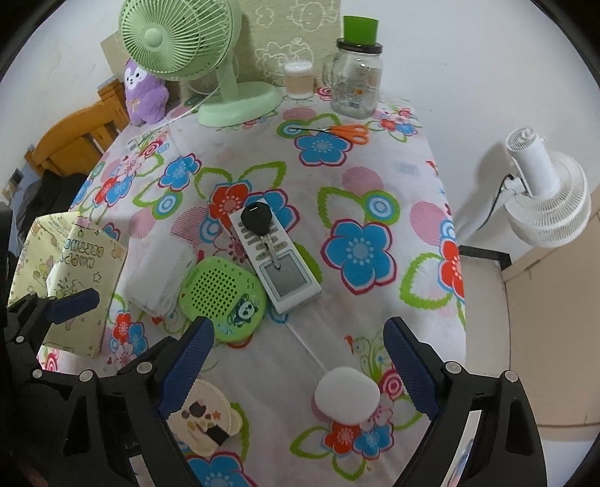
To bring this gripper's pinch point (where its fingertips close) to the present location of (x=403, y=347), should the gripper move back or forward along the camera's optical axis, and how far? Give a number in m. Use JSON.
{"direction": "back", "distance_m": 0.041}

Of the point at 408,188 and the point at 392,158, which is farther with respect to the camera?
the point at 392,158

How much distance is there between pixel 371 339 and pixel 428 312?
6.7cm

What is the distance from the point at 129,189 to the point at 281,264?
1.021ft

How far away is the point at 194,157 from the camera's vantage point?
1.046 feet

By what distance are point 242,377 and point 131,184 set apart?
1.160ft

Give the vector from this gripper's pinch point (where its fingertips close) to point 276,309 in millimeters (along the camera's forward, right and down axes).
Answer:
(66, -19, 9)

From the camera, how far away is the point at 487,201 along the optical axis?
0.60 metres

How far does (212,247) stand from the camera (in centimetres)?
24.5

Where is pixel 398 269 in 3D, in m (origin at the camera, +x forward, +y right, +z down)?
(0.222, 0.104, 0.014)

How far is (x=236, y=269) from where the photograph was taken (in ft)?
0.73

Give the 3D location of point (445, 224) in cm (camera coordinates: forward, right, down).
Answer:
(24.3, 18.4, -4.0)

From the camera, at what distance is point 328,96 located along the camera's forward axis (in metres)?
0.38

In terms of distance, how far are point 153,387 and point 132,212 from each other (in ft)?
1.03

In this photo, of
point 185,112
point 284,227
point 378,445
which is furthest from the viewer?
point 185,112

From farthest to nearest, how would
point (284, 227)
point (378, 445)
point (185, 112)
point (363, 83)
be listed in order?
1. point (185, 112)
2. point (363, 83)
3. point (284, 227)
4. point (378, 445)

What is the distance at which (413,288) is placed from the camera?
0.21m

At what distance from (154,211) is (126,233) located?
0.183ft

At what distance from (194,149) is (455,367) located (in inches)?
16.32

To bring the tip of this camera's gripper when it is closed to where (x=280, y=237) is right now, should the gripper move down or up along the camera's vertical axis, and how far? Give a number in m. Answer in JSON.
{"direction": "up", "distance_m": 0.055}

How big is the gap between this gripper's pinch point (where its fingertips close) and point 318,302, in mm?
86

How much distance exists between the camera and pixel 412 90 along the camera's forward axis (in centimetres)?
36.8

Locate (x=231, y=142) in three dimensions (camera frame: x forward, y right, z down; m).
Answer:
(0.327, -0.107, -0.182)

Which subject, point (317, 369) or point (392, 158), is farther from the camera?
point (392, 158)

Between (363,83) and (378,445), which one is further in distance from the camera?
(363,83)

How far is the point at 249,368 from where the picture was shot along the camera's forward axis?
19.0cm

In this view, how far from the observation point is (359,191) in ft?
0.88
